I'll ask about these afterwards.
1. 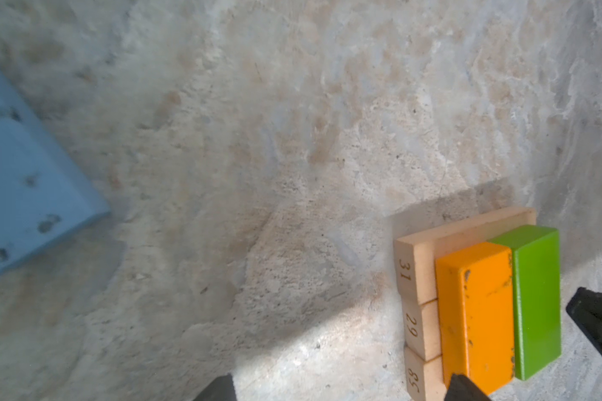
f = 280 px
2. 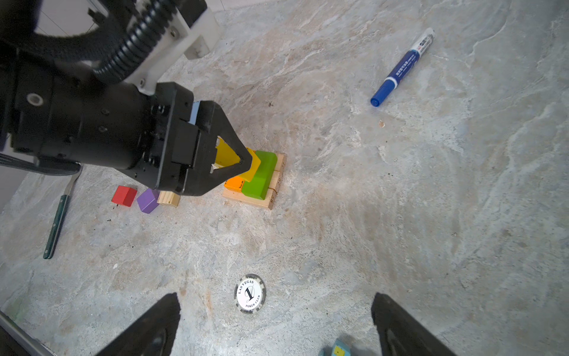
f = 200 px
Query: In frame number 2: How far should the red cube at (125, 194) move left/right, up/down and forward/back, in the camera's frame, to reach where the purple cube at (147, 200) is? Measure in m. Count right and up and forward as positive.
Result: [+0.051, -0.009, -0.021]
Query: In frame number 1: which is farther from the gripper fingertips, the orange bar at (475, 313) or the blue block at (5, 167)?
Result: blue block
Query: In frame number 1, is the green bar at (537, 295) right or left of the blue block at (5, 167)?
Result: right
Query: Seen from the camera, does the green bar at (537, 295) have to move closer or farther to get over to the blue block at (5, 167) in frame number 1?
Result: closer
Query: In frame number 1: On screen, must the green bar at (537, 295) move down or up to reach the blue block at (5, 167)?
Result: up
